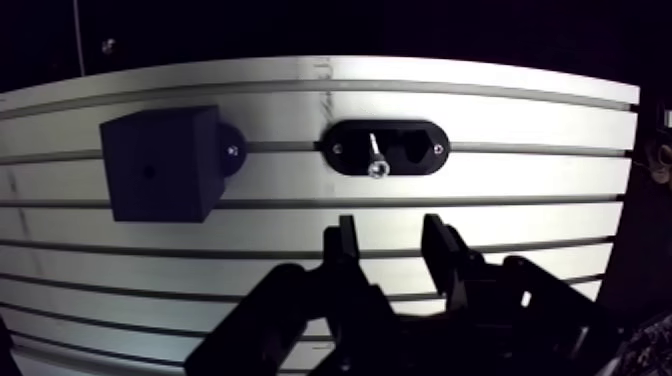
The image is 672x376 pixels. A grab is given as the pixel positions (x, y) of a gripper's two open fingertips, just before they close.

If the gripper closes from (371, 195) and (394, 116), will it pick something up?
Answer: Yes

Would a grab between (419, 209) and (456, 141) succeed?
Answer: No

